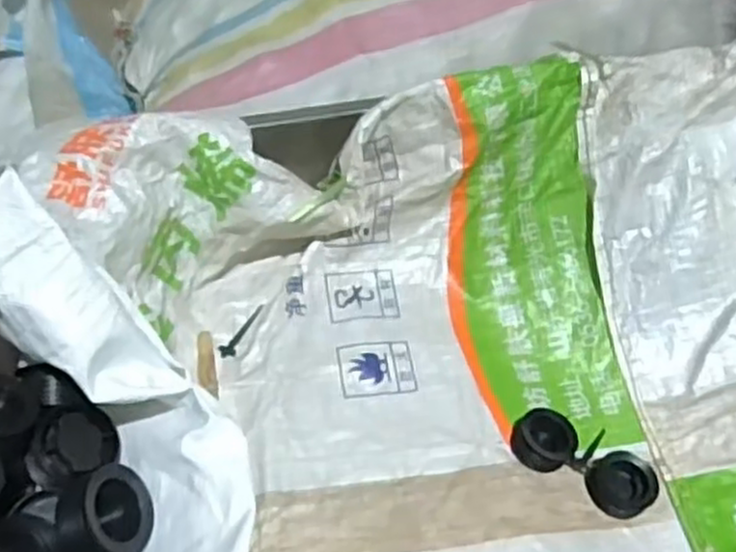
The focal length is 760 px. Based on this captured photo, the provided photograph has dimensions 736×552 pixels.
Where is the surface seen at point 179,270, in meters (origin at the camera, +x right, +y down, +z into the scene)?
(-0.213, -0.006, 0.854)

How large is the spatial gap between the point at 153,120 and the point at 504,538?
555 millimetres

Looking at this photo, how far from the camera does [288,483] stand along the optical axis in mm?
755

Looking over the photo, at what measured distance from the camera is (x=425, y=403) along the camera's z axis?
82.7cm

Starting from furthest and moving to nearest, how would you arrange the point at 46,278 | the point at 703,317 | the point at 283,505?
the point at 703,317
the point at 283,505
the point at 46,278

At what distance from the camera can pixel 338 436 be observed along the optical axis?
78.7 centimetres

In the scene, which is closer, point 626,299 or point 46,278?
point 46,278

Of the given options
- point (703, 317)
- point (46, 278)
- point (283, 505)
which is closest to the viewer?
point (46, 278)

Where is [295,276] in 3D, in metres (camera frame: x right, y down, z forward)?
(-0.084, 0.001, 0.879)

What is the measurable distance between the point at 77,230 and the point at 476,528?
18.88 inches

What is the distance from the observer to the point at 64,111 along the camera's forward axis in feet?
3.590

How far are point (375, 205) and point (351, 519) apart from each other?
13.85 inches

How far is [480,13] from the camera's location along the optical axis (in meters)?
1.023

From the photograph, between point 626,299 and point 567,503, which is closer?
point 567,503

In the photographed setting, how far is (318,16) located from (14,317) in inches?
24.44

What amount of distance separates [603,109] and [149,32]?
0.632 meters

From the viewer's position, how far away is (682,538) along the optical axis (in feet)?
2.468

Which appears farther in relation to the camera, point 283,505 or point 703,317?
point 703,317

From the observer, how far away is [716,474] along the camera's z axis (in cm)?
77.9

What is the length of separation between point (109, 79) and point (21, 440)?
79.5 cm

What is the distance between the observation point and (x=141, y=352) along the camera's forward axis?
52.7cm

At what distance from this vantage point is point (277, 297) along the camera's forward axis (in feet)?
2.875

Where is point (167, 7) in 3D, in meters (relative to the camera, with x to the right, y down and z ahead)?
(-0.285, -0.382, 1.070)
